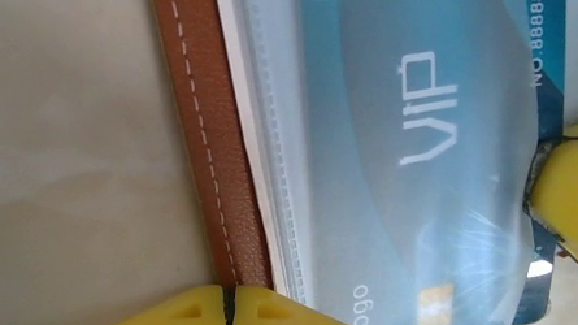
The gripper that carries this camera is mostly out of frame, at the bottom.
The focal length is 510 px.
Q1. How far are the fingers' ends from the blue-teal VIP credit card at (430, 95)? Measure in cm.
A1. 5.3

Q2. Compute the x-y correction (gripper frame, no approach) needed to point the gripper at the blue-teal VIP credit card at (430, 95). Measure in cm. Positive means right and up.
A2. 3.5, 3.7

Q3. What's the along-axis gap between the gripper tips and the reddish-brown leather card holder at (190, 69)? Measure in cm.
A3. 0.7

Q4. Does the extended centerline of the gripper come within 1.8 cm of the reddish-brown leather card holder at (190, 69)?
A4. No.

